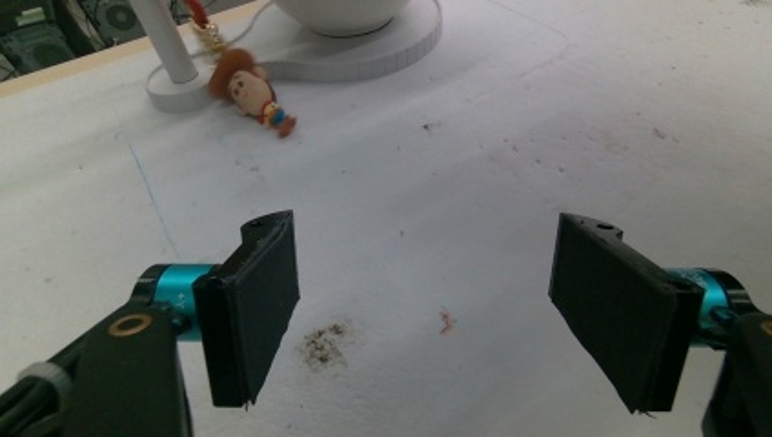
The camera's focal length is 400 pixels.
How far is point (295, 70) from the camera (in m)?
0.310
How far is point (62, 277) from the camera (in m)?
0.205
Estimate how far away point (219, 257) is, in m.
0.208
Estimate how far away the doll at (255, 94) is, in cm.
28.8
